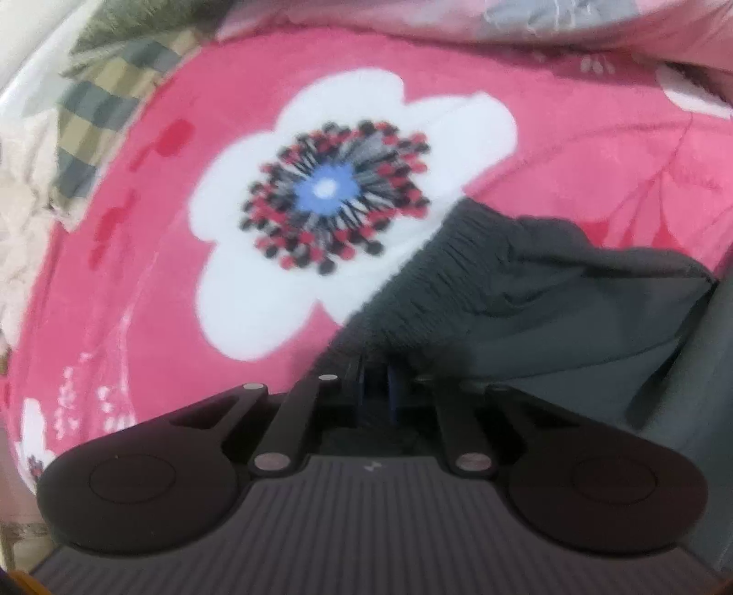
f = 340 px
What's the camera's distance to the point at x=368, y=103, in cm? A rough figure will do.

It's roughly 24 centimeters from the lens.

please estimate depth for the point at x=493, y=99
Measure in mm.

It's 210 millimeters away.

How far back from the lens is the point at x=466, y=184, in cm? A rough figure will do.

That's 20 centimeters.

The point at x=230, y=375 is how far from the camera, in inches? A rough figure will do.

8 inches.

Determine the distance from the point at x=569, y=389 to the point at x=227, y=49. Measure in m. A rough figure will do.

Approximately 0.48 meters.

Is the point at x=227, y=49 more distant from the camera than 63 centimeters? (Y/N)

N

